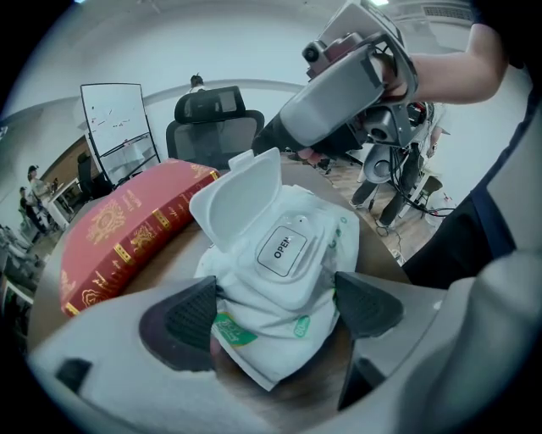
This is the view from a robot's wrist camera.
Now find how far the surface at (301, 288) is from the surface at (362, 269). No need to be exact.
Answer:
10 cm.
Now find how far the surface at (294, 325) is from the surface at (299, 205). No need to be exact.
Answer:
11 cm.
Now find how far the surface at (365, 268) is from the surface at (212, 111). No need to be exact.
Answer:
80 cm.
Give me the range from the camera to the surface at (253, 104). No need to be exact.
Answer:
200 cm.
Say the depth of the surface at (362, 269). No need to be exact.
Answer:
13 cm.
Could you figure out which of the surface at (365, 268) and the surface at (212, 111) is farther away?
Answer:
The surface at (212, 111).
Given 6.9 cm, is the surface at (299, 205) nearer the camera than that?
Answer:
No.
